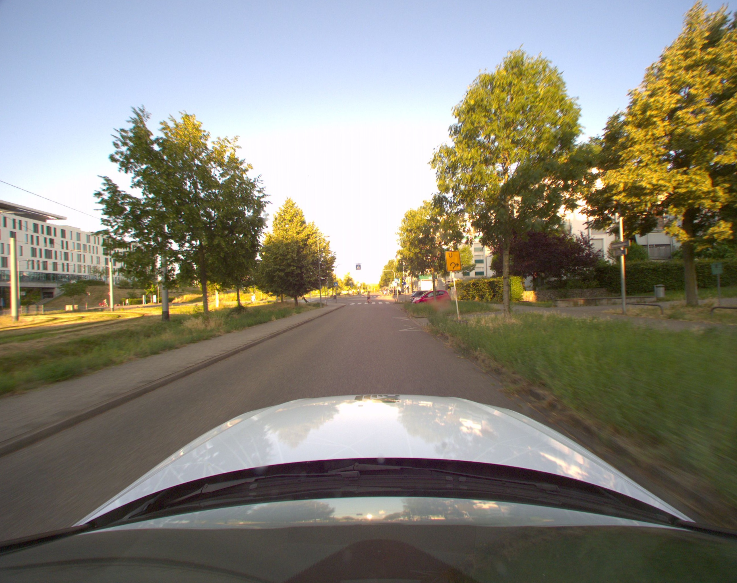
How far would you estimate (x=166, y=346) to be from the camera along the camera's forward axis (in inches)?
301

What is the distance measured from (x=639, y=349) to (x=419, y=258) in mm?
18918

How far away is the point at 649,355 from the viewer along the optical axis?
3.56 metres

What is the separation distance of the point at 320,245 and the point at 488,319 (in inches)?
865

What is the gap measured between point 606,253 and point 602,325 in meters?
28.8

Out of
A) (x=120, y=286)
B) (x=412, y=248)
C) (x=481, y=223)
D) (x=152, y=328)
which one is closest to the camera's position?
(x=481, y=223)

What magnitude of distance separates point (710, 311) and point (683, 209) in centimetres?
382

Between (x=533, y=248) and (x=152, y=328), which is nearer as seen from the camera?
(x=152, y=328)

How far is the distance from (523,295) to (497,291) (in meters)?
2.04

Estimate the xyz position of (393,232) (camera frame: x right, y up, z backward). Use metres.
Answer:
(1.55, 4.41, -21.54)

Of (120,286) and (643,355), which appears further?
(120,286)

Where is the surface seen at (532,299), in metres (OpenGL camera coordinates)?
(12.32, -0.74, -21.35)

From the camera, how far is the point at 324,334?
1003cm

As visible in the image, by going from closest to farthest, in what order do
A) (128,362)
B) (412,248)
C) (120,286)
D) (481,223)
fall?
(128,362) < (481,223) < (412,248) < (120,286)

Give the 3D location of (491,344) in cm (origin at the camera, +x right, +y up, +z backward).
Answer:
(248, -112, -580)

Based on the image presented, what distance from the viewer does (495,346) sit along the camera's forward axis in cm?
524

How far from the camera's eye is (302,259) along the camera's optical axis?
27298 millimetres

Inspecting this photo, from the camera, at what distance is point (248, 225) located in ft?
34.9

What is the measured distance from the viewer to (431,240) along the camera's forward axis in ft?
71.2

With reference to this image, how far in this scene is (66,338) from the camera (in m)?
8.78

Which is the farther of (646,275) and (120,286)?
(120,286)

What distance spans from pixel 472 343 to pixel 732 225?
10940mm

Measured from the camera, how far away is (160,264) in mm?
10047
